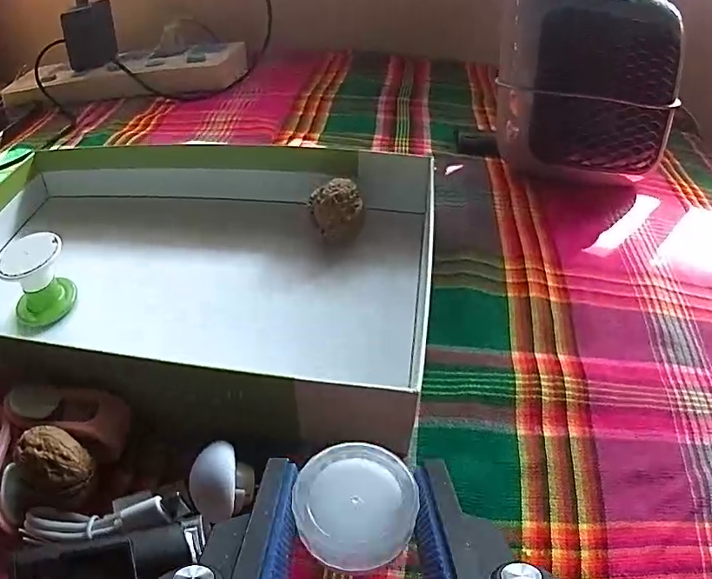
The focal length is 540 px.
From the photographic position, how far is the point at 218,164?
0.907 feet

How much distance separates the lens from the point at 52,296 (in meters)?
0.22

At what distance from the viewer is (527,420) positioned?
186mm

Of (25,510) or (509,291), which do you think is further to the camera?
(509,291)

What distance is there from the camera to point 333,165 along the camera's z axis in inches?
10.59

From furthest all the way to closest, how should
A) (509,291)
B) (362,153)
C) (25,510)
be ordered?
(362,153) > (509,291) > (25,510)

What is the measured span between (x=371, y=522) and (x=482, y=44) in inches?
19.99

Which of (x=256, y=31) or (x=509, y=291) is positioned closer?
(x=509, y=291)

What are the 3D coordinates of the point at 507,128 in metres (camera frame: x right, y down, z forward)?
(0.092, -0.099, 0.307)

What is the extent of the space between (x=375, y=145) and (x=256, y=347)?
7.55 inches

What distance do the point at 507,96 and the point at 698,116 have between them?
0.35 metres

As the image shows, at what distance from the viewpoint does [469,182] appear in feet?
1.04

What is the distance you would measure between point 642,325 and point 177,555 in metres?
0.22

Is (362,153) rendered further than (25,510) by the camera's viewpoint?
Yes

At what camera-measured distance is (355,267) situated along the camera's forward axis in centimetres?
24.8

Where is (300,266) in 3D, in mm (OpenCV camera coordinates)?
(-26, -11, 249)

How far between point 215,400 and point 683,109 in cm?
51.6

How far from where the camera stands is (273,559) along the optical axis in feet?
0.27

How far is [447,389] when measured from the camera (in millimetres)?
197

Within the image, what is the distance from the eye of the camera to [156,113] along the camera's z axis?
1.330 feet

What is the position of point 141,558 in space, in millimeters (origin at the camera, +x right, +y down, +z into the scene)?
(-59, 72, 124)

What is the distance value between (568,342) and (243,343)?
0.449 ft

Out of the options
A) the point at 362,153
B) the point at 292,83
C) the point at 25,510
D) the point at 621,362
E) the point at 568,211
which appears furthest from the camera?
the point at 292,83
